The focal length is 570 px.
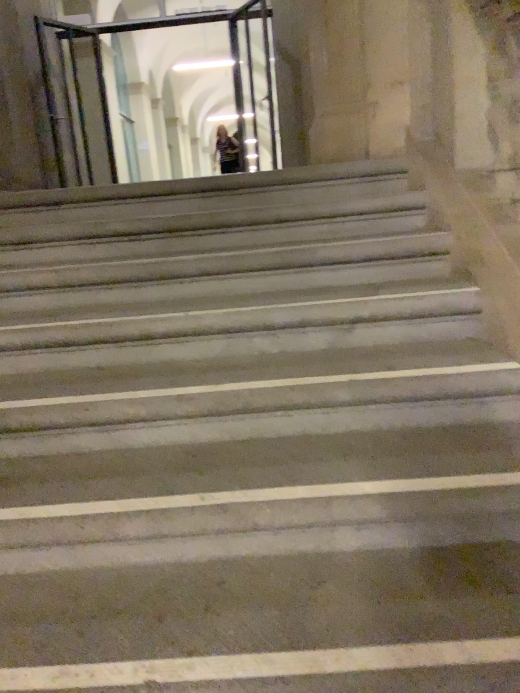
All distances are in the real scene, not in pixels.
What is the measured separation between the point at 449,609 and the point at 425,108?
206cm

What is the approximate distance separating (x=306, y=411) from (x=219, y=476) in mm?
304

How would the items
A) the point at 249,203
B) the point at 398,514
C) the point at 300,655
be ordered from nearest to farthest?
1. the point at 300,655
2. the point at 398,514
3. the point at 249,203

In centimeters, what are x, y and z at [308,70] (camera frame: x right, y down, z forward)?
(27, -145, 309)

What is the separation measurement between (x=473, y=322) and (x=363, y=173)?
42.6 inches

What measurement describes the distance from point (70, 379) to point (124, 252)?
678 millimetres

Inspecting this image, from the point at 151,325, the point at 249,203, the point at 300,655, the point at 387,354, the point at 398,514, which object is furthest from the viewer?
the point at 249,203

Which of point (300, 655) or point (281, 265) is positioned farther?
point (281, 265)

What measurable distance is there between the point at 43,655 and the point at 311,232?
1723 millimetres

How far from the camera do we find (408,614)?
1093 millimetres

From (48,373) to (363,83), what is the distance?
1880mm

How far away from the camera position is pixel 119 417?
1598mm

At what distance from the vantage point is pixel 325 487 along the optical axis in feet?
4.15

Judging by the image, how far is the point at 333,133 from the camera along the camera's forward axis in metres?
2.84

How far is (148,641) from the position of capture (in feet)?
3.50

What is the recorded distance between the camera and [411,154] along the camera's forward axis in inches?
94.4

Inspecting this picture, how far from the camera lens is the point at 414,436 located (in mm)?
1502

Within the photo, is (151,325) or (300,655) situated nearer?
(300,655)

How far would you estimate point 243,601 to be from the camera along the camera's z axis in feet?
3.82

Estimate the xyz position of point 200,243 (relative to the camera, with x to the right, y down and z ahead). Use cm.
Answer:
(-23, -38, 227)

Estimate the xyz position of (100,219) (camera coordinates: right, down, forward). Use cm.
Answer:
(-69, -52, 248)

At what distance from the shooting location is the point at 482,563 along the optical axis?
1.21 metres

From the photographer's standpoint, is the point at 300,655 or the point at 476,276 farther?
the point at 476,276
